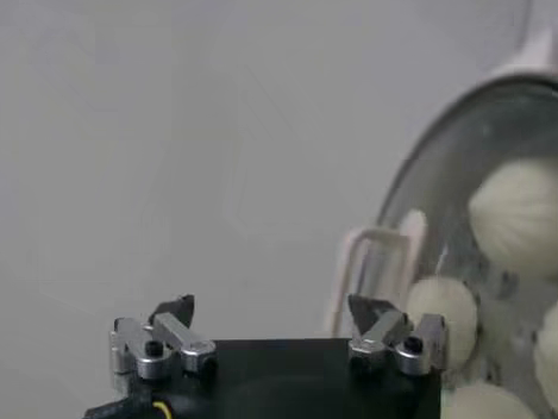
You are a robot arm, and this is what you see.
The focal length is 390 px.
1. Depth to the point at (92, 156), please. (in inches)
21.5 in
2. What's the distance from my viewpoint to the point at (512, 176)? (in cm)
26.5 cm
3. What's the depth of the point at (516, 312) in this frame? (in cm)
29.3 cm
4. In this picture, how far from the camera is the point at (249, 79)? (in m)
0.569 m
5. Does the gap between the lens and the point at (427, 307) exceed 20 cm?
yep
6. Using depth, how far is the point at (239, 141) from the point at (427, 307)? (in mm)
342 mm
